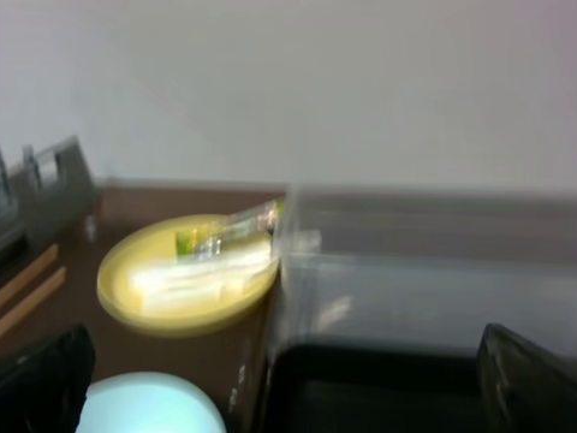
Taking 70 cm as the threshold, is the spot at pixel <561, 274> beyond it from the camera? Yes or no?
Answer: No.
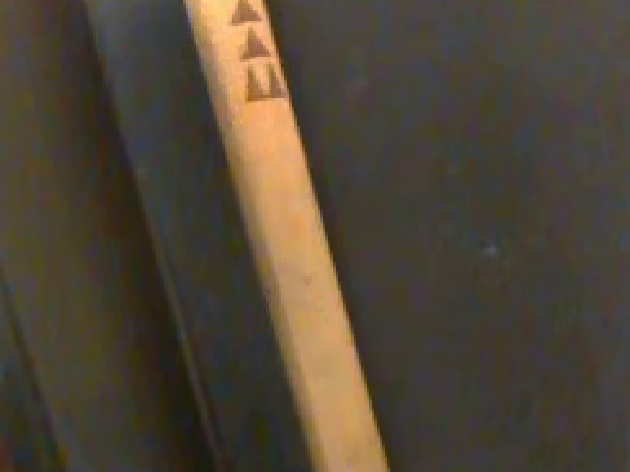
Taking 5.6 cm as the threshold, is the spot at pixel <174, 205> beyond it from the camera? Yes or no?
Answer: Yes.
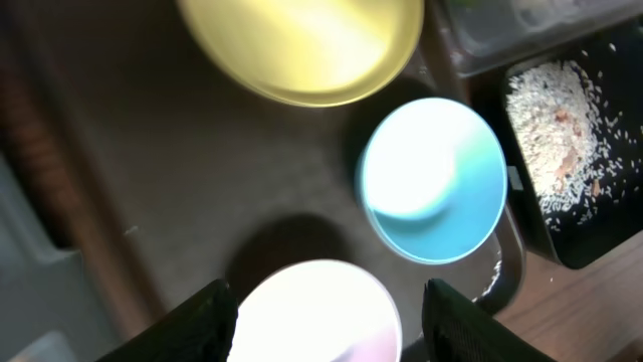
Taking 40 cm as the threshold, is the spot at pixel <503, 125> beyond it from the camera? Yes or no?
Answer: No.
